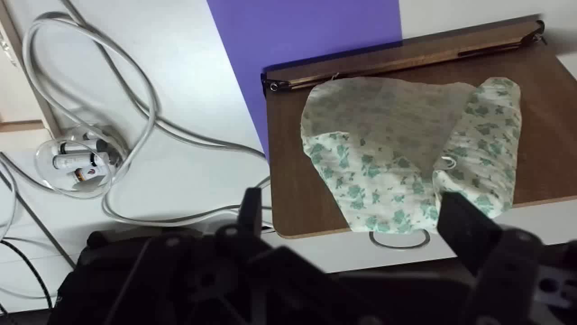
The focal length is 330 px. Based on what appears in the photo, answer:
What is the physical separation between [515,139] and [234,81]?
1.268 ft

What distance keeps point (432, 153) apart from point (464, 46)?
7.12 inches

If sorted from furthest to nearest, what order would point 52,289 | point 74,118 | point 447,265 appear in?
point 52,289 > point 447,265 > point 74,118

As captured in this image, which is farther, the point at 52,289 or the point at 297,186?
the point at 52,289

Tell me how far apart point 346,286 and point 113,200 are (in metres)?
0.676

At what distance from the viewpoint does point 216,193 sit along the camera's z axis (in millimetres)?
649

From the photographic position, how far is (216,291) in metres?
0.116

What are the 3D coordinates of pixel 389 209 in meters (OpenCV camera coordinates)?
(0.105, 0.047, 0.348)

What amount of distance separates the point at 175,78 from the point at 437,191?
41.1 centimetres

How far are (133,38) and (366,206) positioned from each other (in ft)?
1.348

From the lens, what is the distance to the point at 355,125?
431mm

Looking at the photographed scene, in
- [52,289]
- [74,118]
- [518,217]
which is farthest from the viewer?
[52,289]

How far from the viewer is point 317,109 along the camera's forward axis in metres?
0.448

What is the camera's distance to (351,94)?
45.4cm

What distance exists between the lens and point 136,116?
55.6 cm

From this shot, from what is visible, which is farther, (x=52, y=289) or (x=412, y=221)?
(x=52, y=289)

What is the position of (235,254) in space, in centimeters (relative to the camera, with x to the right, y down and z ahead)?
(-1.7, 2.9, 10.4)

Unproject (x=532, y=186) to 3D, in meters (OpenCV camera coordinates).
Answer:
(0.254, 0.023, 0.347)

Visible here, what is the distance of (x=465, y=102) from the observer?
410 mm

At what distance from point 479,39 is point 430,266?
0.511 metres

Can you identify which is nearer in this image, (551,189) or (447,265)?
(551,189)

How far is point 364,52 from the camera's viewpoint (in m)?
0.500

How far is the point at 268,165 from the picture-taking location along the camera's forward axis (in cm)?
61.4
